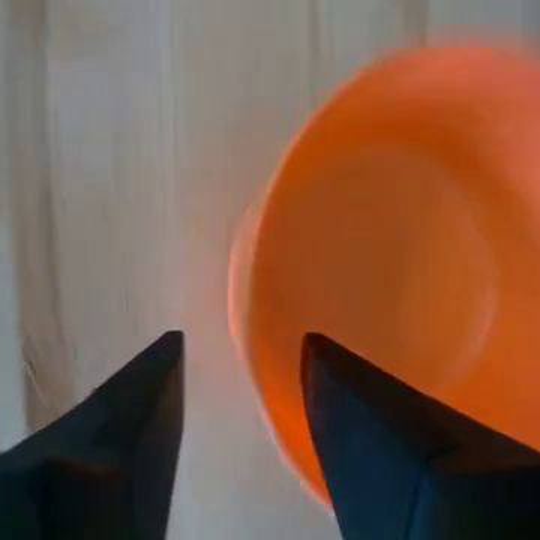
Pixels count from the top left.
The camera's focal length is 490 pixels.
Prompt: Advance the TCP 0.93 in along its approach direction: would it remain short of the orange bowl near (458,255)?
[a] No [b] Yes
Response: [b] Yes

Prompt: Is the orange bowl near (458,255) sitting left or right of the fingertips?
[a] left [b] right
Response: [b] right

